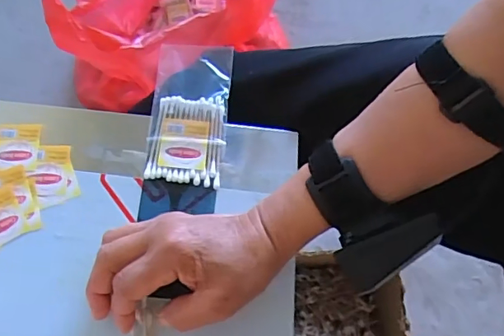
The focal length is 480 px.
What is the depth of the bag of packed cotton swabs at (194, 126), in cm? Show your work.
Edge pixels: (199, 46), (181, 183)
Real size: about 12.0 cm
Size in the image = sqrt((199 - 181)^2 + (183 - 46)^2) = 138 px
Distance = focal length * real size / size in the image = 480 * 12.0 / 138 = 41.7 cm
